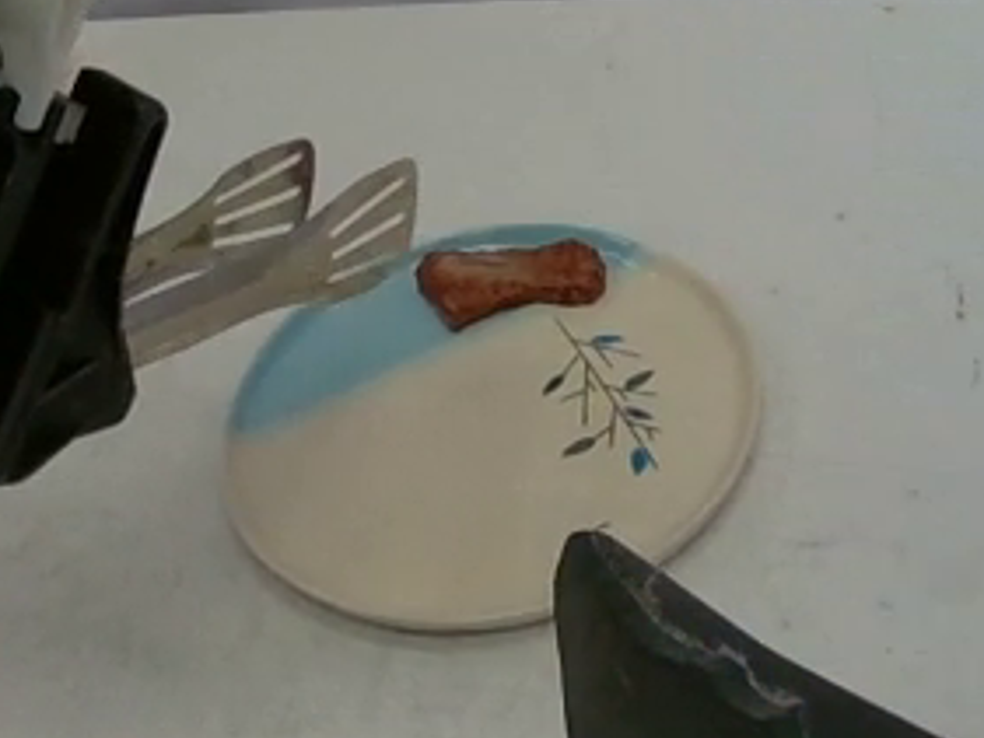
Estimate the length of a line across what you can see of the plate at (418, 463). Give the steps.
Physical span ~ 20.8 cm
Edge pixels: (246, 544), (734, 314)
Span in the image = sqrt((734 - 246)**2 + (544 - 314)**2) = 539 px
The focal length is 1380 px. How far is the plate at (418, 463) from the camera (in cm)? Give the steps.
Distance from the camera = focal length * physical span / span in the image = 1380 * 20.8 / 539 = 53.3 cm
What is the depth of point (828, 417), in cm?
49.4
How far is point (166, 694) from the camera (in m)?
0.489
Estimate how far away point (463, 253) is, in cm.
58.7
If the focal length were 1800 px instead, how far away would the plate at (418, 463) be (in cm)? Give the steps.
Distance from the camera = focal length * physical span / span in the image = 1800 * 20.8 / 539 = 69.5 cm
